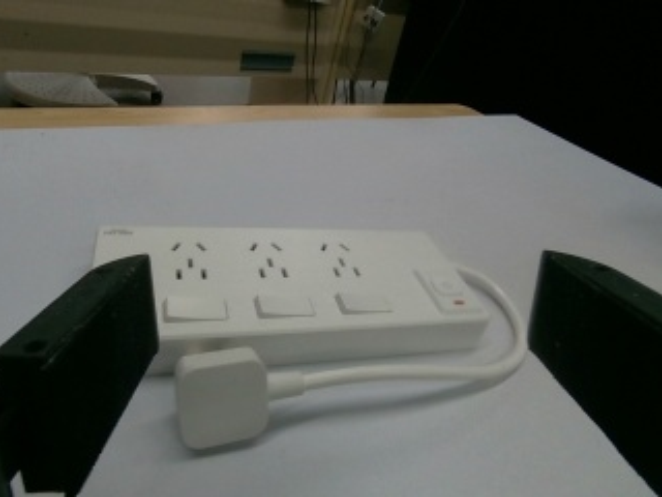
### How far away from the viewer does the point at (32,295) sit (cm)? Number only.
22.1

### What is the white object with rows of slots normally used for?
It is used to power several electrical devices from one wall outlet.

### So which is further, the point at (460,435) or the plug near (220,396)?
point at (460,435)

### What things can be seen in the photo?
A white power strip with its cord and plug, a table, and black gripper fingers.

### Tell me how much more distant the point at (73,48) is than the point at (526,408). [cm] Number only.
98.1

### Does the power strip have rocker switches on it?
Yes, it does.

